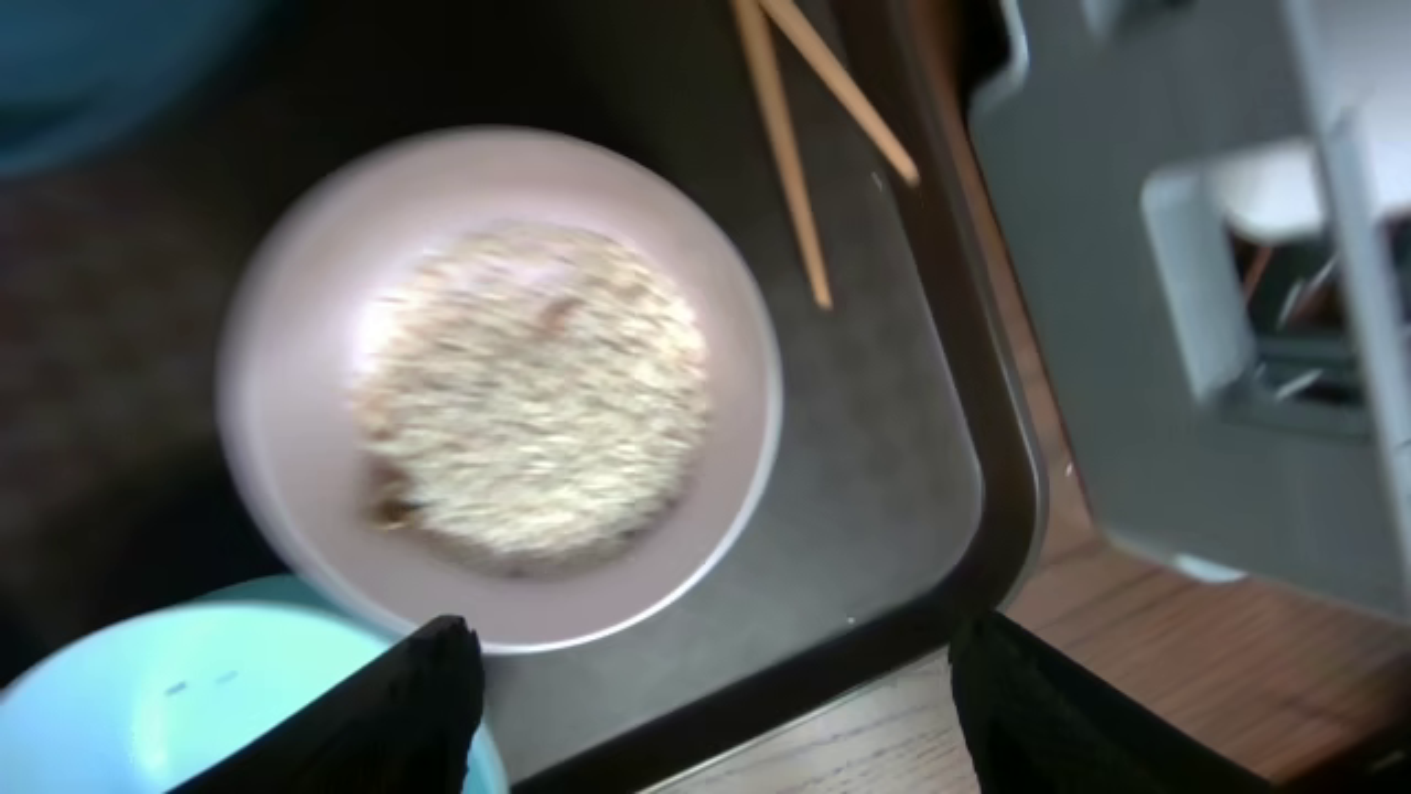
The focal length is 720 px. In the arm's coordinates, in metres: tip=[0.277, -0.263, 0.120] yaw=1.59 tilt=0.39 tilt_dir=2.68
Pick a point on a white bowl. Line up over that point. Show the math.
White bowl: pixel (464, 179)
Going straight down, the gripper lands at: (636, 476)
Offset right in the image ≈ -0.041 m
Offset up in the image ≈ 0.074 m
Image right, in the arm's axes = (cos(yaw), sin(yaw)) = (cos(1.59), sin(1.59)) = (-0.019, 1.000)
Image up, in the arm's axes = (-sin(yaw), cos(yaw)) = (-1.000, -0.019)
Move = offset right × image right + offset up × image up = -0.041 × (-0.019, 1.000) + 0.074 × (-1.000, -0.019) = (-0.073, -0.042) m
Goal = tip + move = (0.277, -0.263) + (-0.073, -0.042) = (0.204, -0.305) m
Length of the move = √((-0.073)² + (-0.042)²) = 0.084 m
Lined up to begin with (within 0.02 m)? 0.084 ≥ 0.02, so no
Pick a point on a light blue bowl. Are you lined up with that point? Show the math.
Light blue bowl: pixel (135, 709)
Going straight down, the gripper lands at: (636, 476)
Offset right in the image ≈ -0.138 m
Offset up in the image ≈ -0.067 m
Image right, in the arm's axes = (cos(yaw), sin(yaw)) = (cos(1.59), sin(1.59)) = (-0.019, 1.000)
Image up, in the arm's axes = (-sin(yaw), cos(yaw)) = (-1.000, -0.019)
Move = offset right × image right + offset up × image up = -0.138 × (-0.019, 1.000) + (-0.067) × (-1.000, -0.019) = (0.070, -0.137) m
Goal = tip + move = (0.277, -0.263) + (0.070, -0.137) = (0.347, -0.400) m
Length of the move = √(0.070² + (-0.137)²) = 0.154 m
Lined up (within 0.02 m)? 0.154 ≥ 0.02, so no
